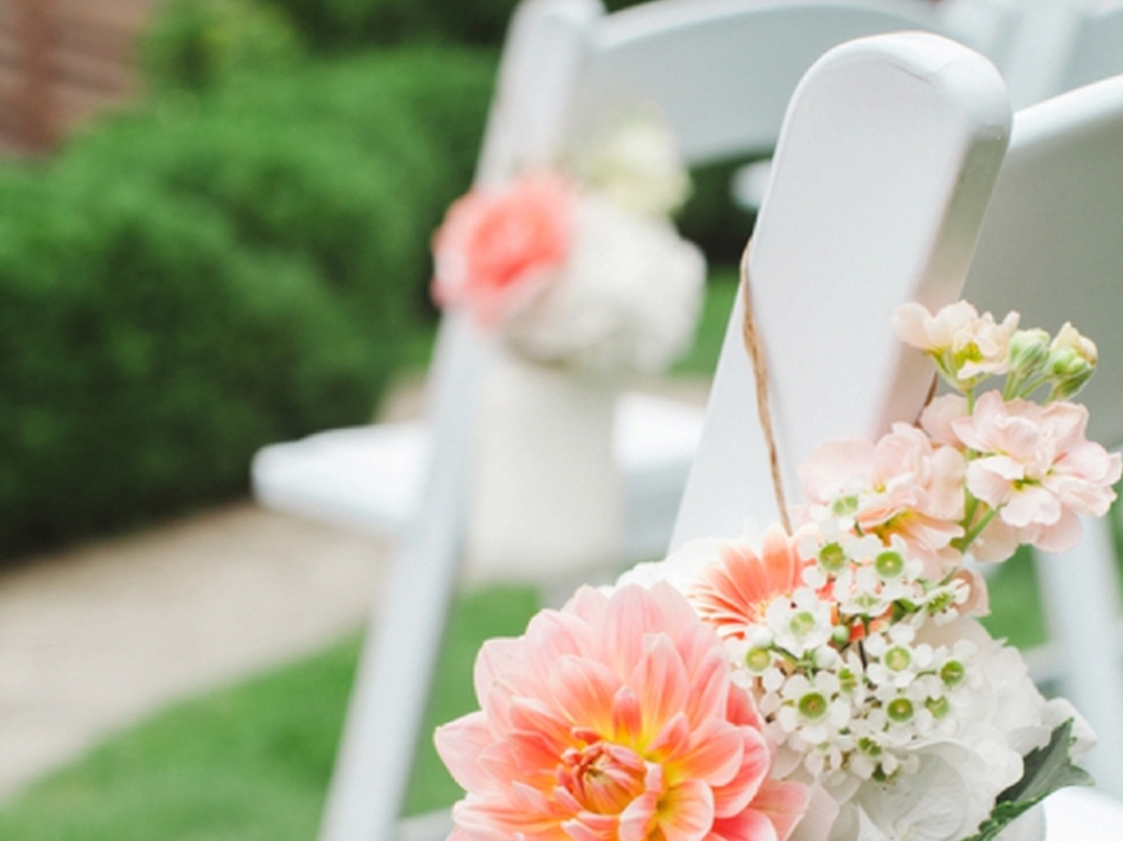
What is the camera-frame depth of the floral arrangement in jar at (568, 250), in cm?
213.9
